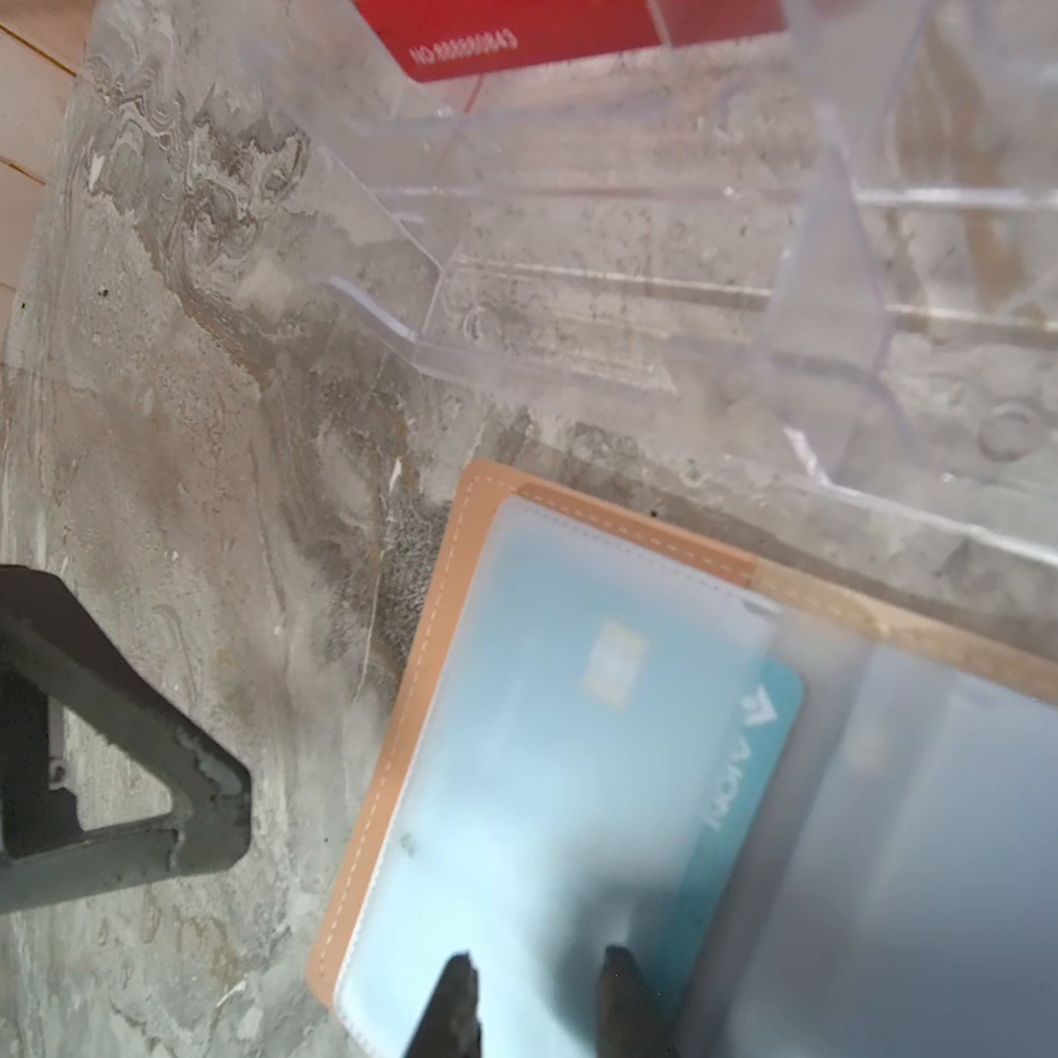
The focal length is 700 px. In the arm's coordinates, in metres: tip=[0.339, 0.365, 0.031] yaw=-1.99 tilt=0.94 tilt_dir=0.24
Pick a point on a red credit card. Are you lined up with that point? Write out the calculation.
Red credit card: pixel (454, 25)
Going straight down, the gripper lands at: (616, 968)
Error right in the picture ≈ -0.004 m
Error up in the picture ≈ 0.136 m
Picture right, in the arm's axes = (cos(yaw), sin(yaw)) = (cos(-1.99), sin(-1.99)) = (-0.407, -0.913)
Picture up, in the arm's axes = (-sin(yaw), cos(yaw)) = (0.913, -0.407)
Move = error right * picture right + error up * picture up = -0.004 * (-0.407, -0.913) + 0.136 * (0.913, -0.407) = (0.126, -0.052) m
New position = tip + move = (0.339, 0.365) + (0.126, -0.052) = (0.465, 0.313) m
Distance to move = sqrt(0.126^2 + (-0.052)^2) = 0.136 m
Lined up (within 0.02 m)? 0.136 >= 0.02, so no
